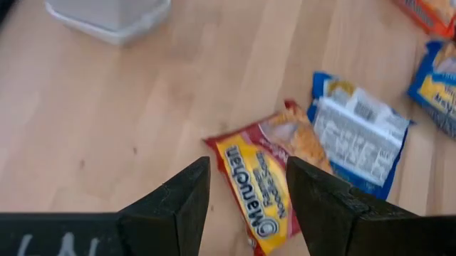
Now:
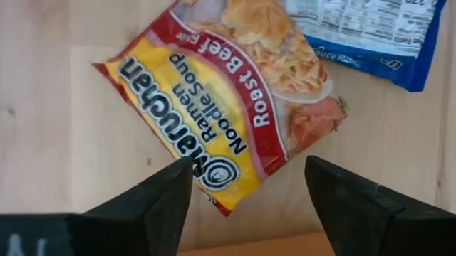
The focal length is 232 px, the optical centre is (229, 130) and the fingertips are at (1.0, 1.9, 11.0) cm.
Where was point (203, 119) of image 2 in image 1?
[266, 193]
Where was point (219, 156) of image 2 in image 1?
[270, 217]
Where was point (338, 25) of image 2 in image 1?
[344, 157]
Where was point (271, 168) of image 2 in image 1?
[296, 232]
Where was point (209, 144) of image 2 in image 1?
[266, 209]
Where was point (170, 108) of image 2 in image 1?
[248, 181]
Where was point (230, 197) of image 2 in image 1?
[268, 245]
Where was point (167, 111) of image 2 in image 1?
[246, 182]
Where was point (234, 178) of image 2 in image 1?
[274, 233]
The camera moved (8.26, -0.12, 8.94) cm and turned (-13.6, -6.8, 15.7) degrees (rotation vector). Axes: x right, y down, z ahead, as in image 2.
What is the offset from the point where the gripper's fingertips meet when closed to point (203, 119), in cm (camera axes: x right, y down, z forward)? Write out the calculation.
In image 1: (266, 193)
Lens distortion: small
Corrected for the turn = (266, 193) rotated by (13.6, 6.8, -15.7) degrees = (302, 122)
Disparity in x = 302 − 203 = 99 px
Pixels from centre = 302 − 229 = 73 px
Depth = (focal length × move right − pixels from centre × move ahead) / disparity = (232 × 8.26 − 73 × 8.94) / 99 = (1916.32 − 652.62) / 99 = 1263.7 / 99 = 12.8 cm
Right of the camera = (x − centre x) × depth / focal length = (203 − 229) × 12.8 / 232 = -1.4 cm
Down from the camera = (y − centre y) × depth / focal length = (119 − 130) × 12.8 / 232 = -0.6 cm
Offset = (right, down, depth) − fingertips = (-1.4, -0.6, 12.8) − (1.0, 1.9, 11.0) = (-2.4, -2.5, 1.8) cm
If I closed now, would that point be between the fingertips? no
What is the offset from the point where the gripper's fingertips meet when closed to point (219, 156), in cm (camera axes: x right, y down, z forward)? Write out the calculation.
In image 1: (270, 217)
Lens distortion: small
Corrected for the turn = (270, 217) rotated by (13.6, 6.8, -15.7) degrees = (310, 143)
Disparity in x = 310 − 219 = 91 px
Pixels from centre = 310 − 229 = 81 px
Depth = (focal length × move right − pixels from centre × move ahead) / disparity = (232 × 8.26 − 81 × 8.94) / 91 = (1916.32 − 724.14) / 91 = 1192.18 / 91 = 13.1 cm
Right of the camera = (x − centre x) × depth / focal length = (219 − 229) × 13.1 / 232 = -0.6 cm
Down from the camera = (y − centre y) × depth / focal length = (156 − 130) × 13.1 / 232 = 1.5 cm
Offset = (right, down, depth) − fingertips = (-0.6, 1.5, 13.1) − (1.0, 1.9, 11.0) = (-1.6, -0.4, 2.1) cm
If I closed now, would that point be between the fingertips? no
